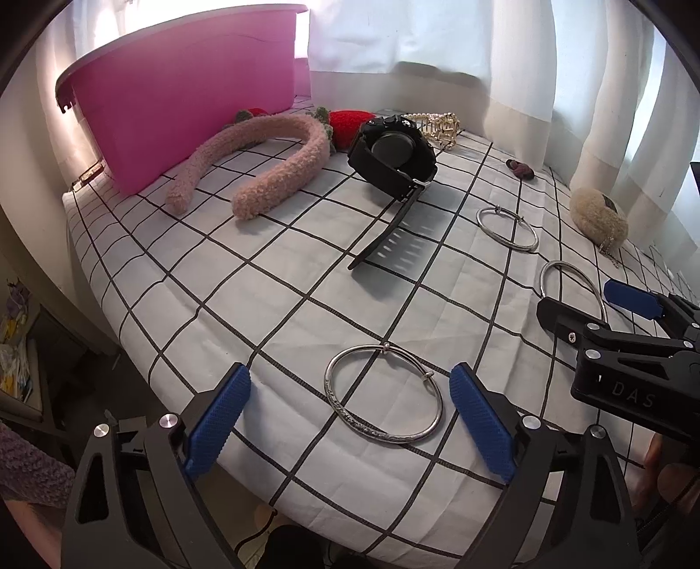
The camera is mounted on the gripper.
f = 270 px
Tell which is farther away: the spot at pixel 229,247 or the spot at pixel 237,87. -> The spot at pixel 237,87.
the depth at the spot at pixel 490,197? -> Roughly 20.3 cm.
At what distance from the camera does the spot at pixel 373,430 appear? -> Roughly 10.2 cm.
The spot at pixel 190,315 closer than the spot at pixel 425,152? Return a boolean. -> True
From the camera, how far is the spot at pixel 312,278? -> Roughly 14.9 cm.
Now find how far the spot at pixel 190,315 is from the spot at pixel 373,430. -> Roughly 11.4 cm.
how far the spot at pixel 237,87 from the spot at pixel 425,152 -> Roughly 26.2 cm.
